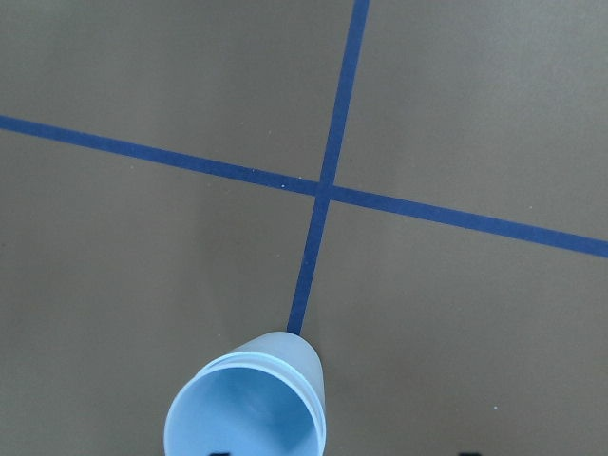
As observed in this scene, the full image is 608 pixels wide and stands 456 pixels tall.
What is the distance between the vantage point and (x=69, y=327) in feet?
1.075

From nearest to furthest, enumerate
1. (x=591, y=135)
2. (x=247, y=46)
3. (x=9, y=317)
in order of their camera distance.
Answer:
(x=591, y=135), (x=247, y=46), (x=9, y=317)

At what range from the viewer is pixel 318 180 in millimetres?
298

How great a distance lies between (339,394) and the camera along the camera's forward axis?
0.298 metres

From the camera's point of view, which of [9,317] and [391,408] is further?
[9,317]

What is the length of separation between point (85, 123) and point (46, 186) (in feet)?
0.186

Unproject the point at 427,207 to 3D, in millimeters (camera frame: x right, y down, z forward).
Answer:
(81, -12, 287)

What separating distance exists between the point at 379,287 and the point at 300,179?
0.090m

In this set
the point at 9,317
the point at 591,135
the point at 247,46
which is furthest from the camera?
the point at 9,317

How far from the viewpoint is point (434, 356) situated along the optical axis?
288 mm

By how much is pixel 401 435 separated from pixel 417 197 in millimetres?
159

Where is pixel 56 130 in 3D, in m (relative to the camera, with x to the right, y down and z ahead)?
(-0.185, -0.072, 0.327)

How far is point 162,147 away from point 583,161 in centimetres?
28.0

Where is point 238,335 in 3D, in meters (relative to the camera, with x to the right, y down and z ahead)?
(-0.046, 0.077, 0.308)

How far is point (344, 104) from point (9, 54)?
260mm

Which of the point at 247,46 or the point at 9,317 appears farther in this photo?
the point at 9,317

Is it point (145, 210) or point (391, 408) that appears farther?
point (145, 210)

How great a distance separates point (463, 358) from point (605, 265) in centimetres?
10.5

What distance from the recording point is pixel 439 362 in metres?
0.288

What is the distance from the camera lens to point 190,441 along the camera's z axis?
236mm

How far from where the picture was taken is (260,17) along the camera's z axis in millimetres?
302

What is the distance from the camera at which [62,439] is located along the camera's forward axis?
33.1cm

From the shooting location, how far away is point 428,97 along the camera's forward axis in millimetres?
286
